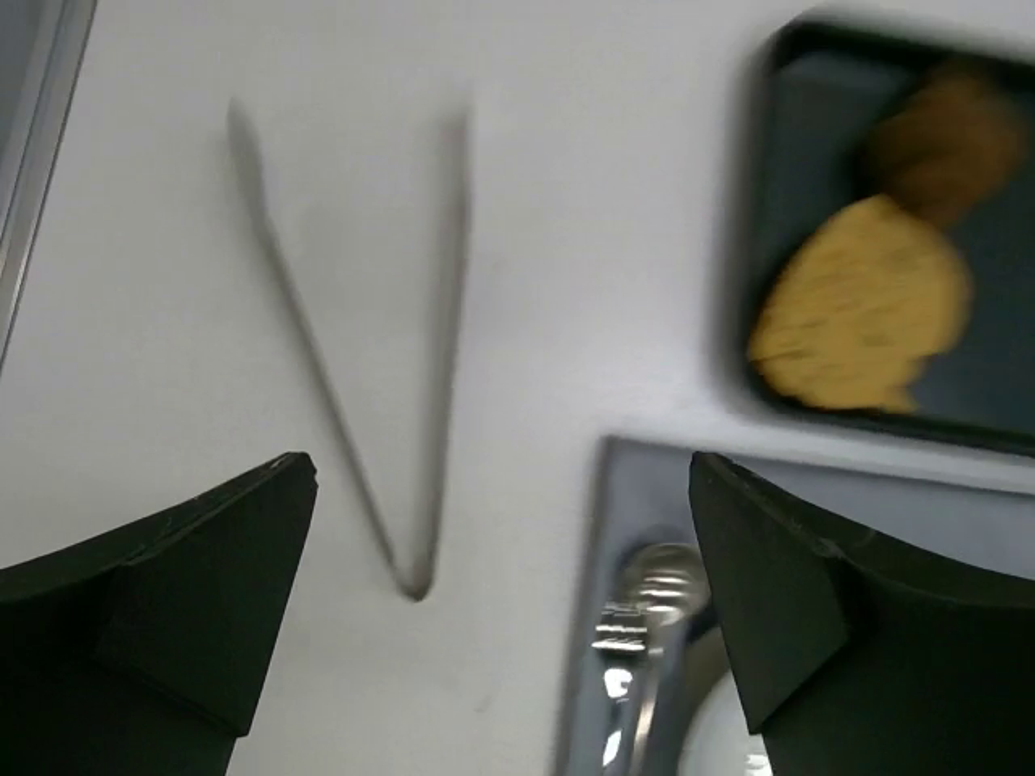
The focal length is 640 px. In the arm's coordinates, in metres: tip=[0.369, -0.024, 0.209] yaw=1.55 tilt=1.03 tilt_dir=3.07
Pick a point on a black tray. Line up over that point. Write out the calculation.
Black tray: pixel (835, 76)
Spot straight below the gripper: (483, 477)
Gap right in the picture ~ 0.218 m
Gap up in the picture ~ 0.244 m
Picture right, in the arm's axes = (cos(yaw), sin(yaw)) = (cos(1.55), sin(1.55)) = (0.021, 1.000)
Picture up, in the arm's axes = (-sin(yaw), cos(yaw)) = (-1.000, 0.021)
Move = gap right * picture right + gap up * picture up = 0.218 * (0.021, 1.000) + 0.244 * (-1.000, 0.021) = (-0.239, 0.223) m
New position = tip + move = (0.369, -0.024) + (-0.239, 0.223) = (0.130, 0.199) m
Distance to move = sqrt((-0.239)**2 + 0.223**2) = 0.327 m
Lined up already (within 0.02 m)? 0.327 >= 0.02, so no
